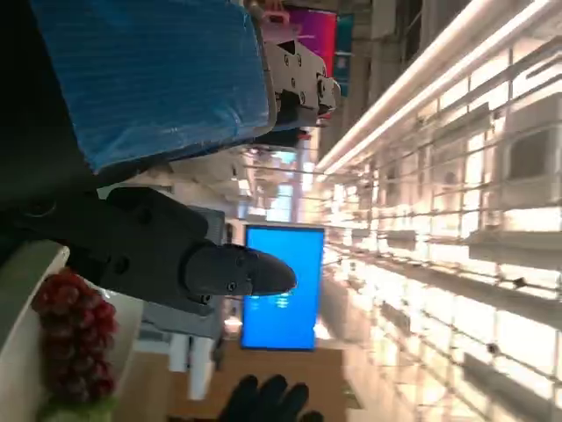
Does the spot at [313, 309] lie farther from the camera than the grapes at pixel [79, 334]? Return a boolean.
True
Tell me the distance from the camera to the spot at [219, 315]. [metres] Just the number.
1.20
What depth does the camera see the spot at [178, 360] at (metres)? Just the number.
1.27
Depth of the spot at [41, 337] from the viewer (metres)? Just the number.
0.34
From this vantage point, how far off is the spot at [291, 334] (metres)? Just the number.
1.51
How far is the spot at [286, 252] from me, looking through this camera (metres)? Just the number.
1.51
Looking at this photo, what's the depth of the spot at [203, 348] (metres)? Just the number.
1.31
